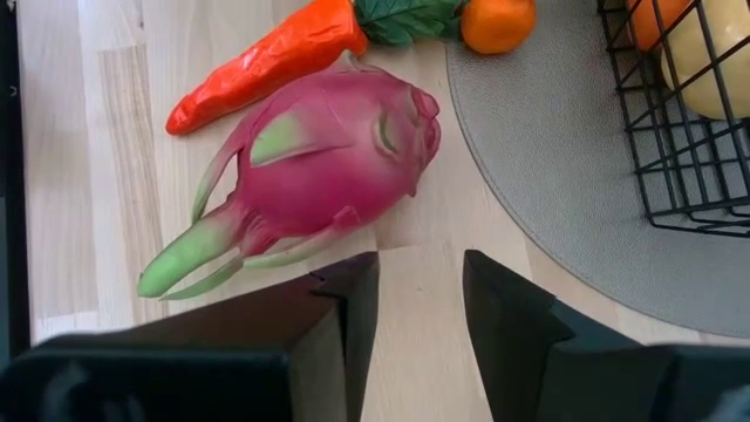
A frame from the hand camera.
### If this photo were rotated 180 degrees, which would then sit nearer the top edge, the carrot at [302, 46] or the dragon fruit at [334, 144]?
the dragon fruit

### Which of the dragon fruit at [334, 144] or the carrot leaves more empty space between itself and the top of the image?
the dragon fruit

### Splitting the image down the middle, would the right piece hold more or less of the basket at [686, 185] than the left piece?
more

